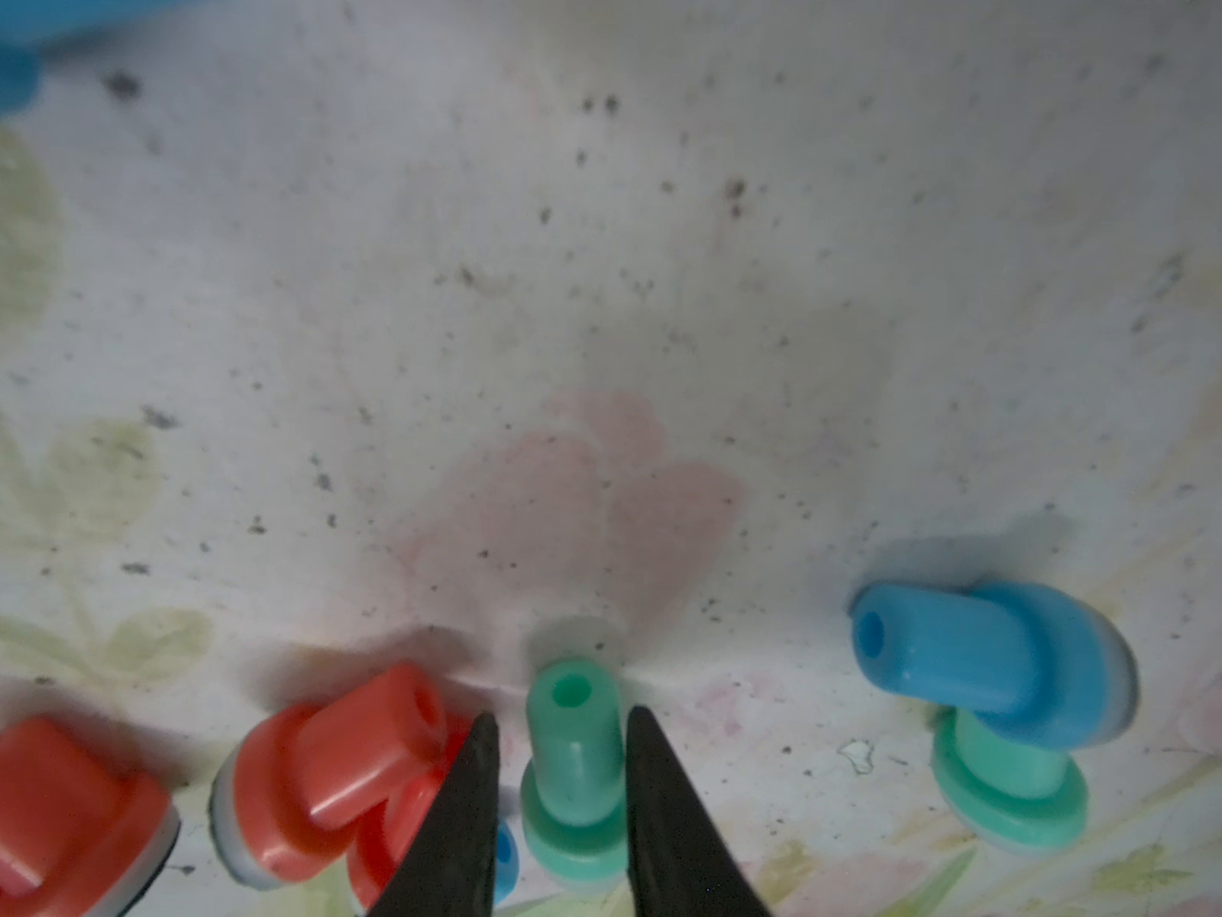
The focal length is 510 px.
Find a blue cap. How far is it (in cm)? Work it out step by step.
Pixel: (1009, 651)
Opposite edges: (973, 710), (1024, 584)
Size in the image = √((1024 − 973)² + (710 − 584)²) = 136 px
Physical size ≈ 2.3 cm
Depth = focal length × physical size / size in the image = 510 × 2.3 / 136 = 8.6 cm
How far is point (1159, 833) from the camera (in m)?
0.177
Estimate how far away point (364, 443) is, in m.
0.075
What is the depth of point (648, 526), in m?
0.088
